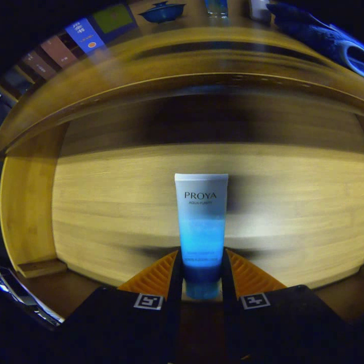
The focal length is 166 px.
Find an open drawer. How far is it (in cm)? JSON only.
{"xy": [306, 213], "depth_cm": 12.6}
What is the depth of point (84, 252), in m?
0.148
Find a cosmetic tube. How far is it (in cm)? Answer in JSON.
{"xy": [201, 222], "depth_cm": 10.5}
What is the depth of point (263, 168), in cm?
12.9
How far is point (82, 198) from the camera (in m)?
0.147
